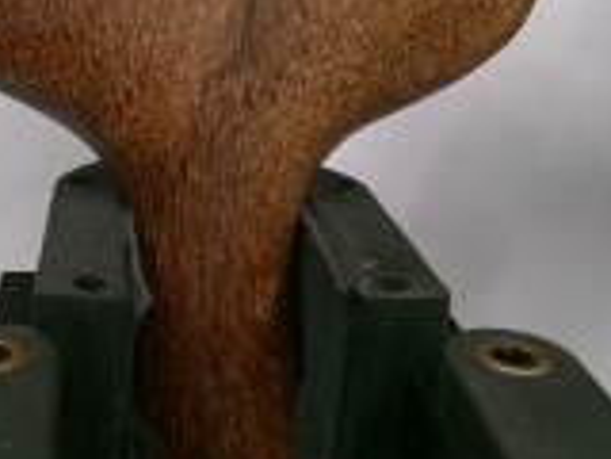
Q: Depth to point <601, 120>, please. (Unit: meters) Return JSON.
A: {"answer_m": 0.296}
Q: How far does point <261, 128> lie from the point of view of this shot? (Unit: meters) Return JSON.
A: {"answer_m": 0.087}
Q: Find the distance between point <605, 59> and point <261, 128>. (Unit: meters) Return JSON.
A: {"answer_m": 0.264}
Q: I need to know which of point <219, 154> and point <605, 59> is farther from the camera. Return JSON.
A: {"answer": "point <605, 59>"}
Q: What's the 3D distance point <601, 120> to point <567, 216>? (Unit: meters) Return JSON.
A: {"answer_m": 0.052}
Q: Point <567, 216> vs point <498, 430>: how much deeper into the scene is the first? (Unit: meters) Return JSON.
A: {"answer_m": 0.195}
Q: Tell me the distance between point <219, 154> and point <498, 430>. (Unit: meters) Return JSON.
A: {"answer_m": 0.039}
